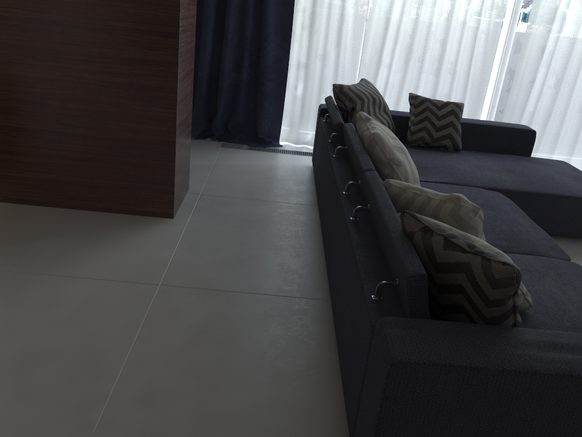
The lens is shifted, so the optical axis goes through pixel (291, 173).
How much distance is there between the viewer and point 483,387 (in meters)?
1.16

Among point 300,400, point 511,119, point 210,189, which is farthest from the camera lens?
point 511,119

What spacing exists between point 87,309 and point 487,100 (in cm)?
372

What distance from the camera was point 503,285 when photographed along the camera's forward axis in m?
1.22

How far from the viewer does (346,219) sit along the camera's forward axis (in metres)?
1.98

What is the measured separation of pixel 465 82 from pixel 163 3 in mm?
2758

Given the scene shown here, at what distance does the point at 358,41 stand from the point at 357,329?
3.08 m

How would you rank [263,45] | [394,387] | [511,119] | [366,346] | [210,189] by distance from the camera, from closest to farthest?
[394,387]
[366,346]
[210,189]
[263,45]
[511,119]

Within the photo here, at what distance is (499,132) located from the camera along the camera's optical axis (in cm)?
374

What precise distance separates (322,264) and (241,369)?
855mm

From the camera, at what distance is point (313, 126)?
4382mm

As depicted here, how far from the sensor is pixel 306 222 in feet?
9.73

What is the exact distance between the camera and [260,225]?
113 inches

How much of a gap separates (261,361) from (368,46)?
3030 millimetres

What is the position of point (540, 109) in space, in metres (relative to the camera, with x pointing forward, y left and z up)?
(4.32, -2.15, 0.55)

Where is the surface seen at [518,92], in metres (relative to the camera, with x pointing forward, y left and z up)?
(4.27, -1.93, 0.69)

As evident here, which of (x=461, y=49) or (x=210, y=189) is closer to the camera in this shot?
(x=210, y=189)

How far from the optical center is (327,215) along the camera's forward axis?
257cm

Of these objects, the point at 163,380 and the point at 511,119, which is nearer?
the point at 163,380

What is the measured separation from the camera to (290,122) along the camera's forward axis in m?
4.43

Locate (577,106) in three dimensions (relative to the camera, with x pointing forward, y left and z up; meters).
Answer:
(4.30, -2.46, 0.58)

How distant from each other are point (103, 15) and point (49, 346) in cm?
154

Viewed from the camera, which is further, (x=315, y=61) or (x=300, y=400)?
(x=315, y=61)
